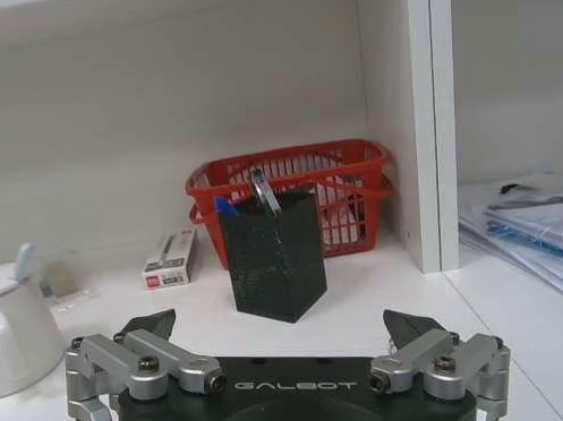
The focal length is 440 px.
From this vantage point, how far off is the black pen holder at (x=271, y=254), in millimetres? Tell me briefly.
Somewhere near 410 mm.

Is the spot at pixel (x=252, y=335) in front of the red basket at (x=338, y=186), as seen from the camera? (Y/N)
Y

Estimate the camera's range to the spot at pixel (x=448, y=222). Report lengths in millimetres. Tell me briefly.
Maybe 463 mm.

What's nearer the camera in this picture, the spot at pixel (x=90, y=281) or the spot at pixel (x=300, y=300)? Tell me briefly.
Looks like the spot at pixel (x=300, y=300).

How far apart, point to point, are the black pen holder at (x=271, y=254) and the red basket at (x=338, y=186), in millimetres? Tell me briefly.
Best guess: 134 mm.

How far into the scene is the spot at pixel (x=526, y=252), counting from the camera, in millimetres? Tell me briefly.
Roughly 461 mm.

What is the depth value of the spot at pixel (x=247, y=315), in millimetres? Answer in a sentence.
The spot at pixel (x=247, y=315) sits about 452 mm away.

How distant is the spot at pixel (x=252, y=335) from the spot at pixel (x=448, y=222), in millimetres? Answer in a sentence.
I'd say 230 mm.

